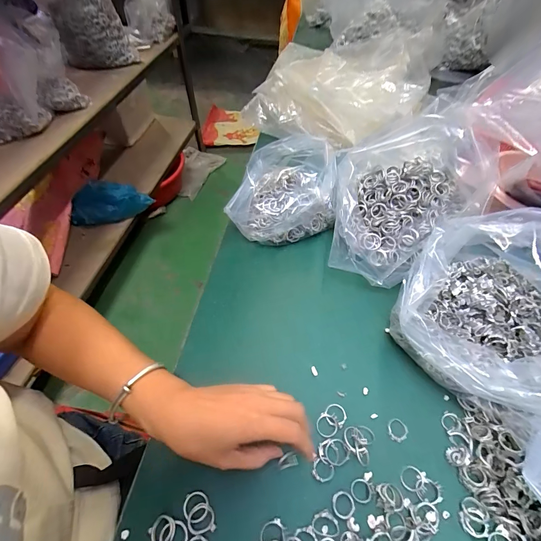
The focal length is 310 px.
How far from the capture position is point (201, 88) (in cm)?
182.2

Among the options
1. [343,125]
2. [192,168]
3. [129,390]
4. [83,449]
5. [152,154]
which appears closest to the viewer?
[129,390]

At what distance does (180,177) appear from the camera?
1.434 metres

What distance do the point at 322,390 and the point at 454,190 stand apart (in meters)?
0.338

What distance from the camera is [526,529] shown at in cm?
25.7

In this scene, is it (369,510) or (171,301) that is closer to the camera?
(369,510)

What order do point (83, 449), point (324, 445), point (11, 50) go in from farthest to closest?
point (11, 50) > point (83, 449) > point (324, 445)

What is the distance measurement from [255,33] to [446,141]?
1.959 metres

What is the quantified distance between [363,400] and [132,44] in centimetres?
132.4

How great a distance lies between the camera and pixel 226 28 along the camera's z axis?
193.2 centimetres

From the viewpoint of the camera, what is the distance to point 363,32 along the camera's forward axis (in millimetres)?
785

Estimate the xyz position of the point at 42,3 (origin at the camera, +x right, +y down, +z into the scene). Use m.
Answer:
(-0.686, -0.803, 0.924)

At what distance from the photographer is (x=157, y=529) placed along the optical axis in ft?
0.841

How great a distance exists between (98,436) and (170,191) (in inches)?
47.74

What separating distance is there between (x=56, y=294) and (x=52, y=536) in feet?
0.693

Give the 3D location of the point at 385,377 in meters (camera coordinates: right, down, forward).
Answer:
(0.130, 0.120, 0.347)

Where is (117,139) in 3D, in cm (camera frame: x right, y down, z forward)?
(-68.5, -58.5, 137.6)

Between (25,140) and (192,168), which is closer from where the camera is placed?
(25,140)

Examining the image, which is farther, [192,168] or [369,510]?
[192,168]

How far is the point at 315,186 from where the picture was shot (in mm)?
422

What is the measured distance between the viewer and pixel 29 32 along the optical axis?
2.661 ft

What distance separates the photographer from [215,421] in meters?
0.246

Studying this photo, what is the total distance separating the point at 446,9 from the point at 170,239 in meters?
1.221
